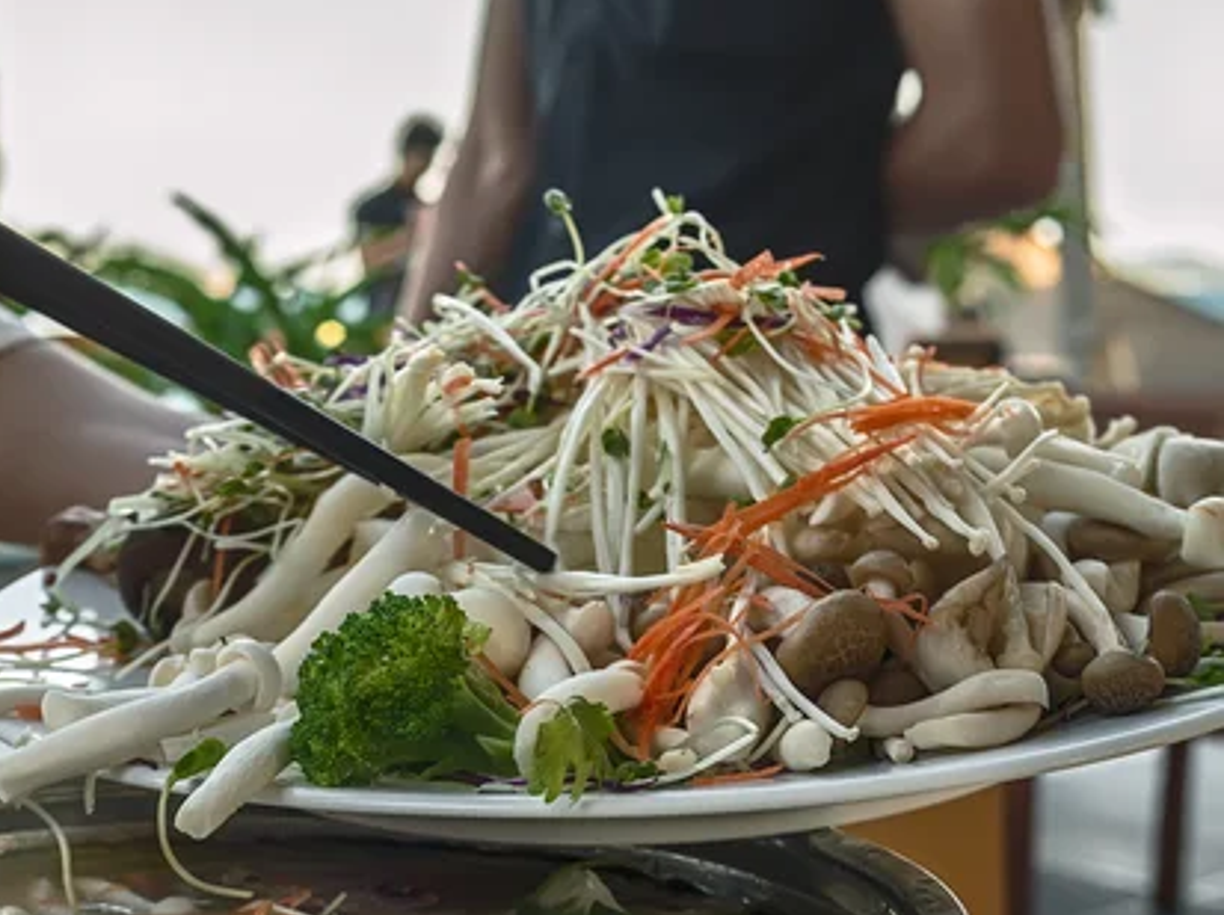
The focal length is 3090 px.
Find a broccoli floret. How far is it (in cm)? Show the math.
Pixel: (401, 697)
Edge pixels: (300, 706), (499, 691)
Size in the image = √((499 − 300)² + (706 − 691)²) = 200 px
True size ≈ 4.6 cm
Distance = focal length × true size / size in the image = 3090 × 4.6 / 200 = 71.1 cm
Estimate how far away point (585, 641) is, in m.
0.78
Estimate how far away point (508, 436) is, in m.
0.88
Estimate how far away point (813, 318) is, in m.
0.88
